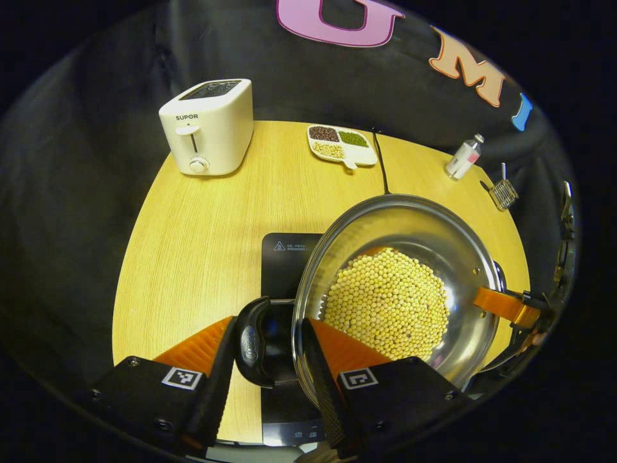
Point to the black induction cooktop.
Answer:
[288,256]

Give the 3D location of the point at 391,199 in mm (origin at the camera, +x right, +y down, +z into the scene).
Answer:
(84, -36, 192)

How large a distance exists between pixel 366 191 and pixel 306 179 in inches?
4.66

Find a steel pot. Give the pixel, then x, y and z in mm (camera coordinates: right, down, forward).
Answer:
(406,218), at (110, -16, 211)

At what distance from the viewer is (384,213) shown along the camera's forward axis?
199mm

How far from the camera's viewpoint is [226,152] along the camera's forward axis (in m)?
0.278

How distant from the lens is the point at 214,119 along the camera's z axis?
0.214m

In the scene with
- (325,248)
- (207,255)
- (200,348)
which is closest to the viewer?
(200,348)

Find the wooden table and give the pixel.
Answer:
(195,231)

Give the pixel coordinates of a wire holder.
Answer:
(504, 191)

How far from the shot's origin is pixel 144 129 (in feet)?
0.886

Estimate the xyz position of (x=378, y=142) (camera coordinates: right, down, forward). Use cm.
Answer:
(20.9, -28.3, 51.5)

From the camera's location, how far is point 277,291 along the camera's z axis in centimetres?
20.3

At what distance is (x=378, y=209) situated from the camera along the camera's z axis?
0.622 feet

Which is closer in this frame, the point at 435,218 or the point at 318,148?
the point at 435,218

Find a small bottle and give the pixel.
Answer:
[463,158]

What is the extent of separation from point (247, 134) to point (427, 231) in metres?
0.363

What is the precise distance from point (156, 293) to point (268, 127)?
0.488m

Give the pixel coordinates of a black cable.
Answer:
(385, 179)

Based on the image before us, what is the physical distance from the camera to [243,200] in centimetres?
31.5

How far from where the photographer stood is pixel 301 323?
12.8cm

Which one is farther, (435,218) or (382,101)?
(382,101)

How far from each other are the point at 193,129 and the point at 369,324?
0.339m
